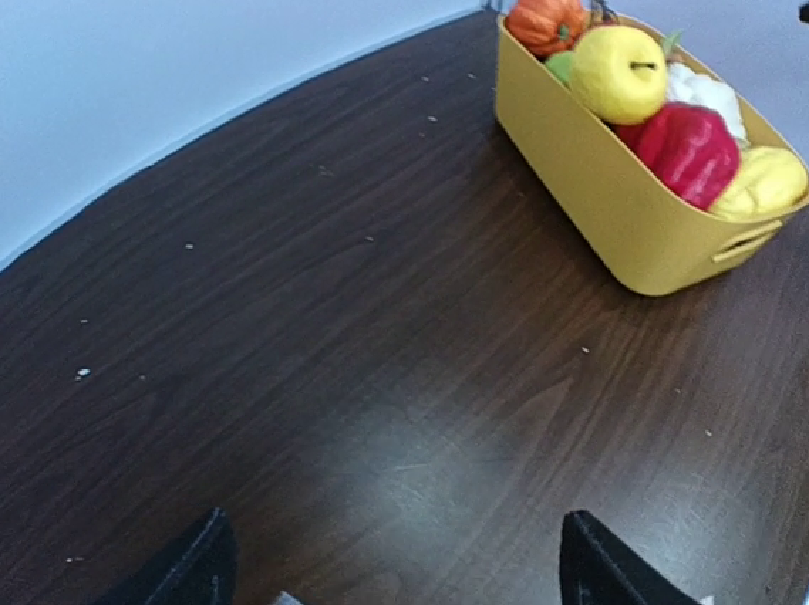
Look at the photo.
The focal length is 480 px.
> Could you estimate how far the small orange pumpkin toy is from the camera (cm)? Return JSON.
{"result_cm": 37.1}
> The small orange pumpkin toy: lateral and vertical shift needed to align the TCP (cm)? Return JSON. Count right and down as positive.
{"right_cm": 13.5, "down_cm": -16.1}
